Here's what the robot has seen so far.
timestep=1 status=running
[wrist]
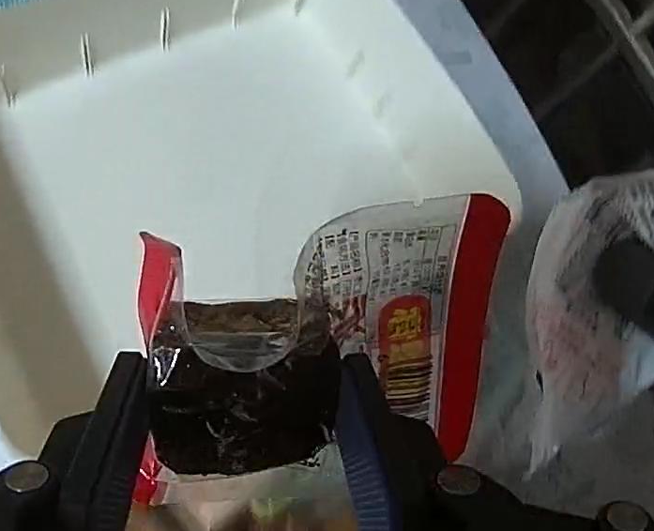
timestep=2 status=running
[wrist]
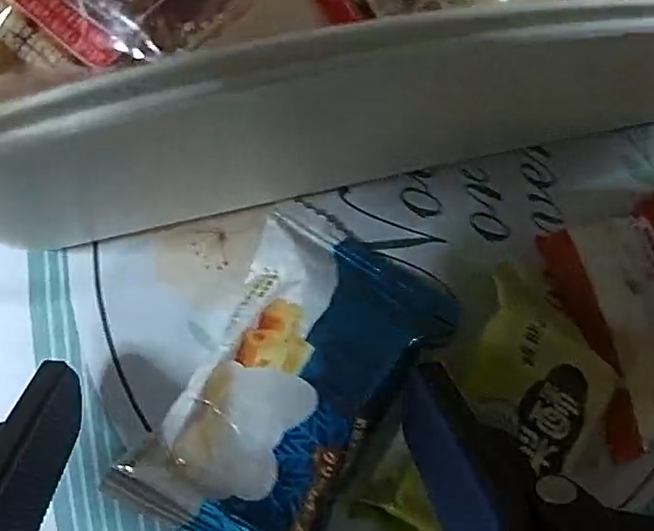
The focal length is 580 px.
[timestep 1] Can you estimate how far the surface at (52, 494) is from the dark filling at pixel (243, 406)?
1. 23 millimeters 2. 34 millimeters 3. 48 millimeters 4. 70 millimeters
3
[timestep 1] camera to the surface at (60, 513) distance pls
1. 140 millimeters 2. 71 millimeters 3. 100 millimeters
2
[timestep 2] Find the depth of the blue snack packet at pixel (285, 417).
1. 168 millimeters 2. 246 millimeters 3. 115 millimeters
3
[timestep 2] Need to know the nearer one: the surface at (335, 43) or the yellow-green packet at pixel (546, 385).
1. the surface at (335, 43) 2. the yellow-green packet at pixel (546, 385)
1
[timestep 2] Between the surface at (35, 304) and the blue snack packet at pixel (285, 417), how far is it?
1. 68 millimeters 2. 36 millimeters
1
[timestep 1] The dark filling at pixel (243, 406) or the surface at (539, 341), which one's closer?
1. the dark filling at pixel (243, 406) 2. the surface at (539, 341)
1
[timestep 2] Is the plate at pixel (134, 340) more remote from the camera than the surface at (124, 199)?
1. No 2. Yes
2
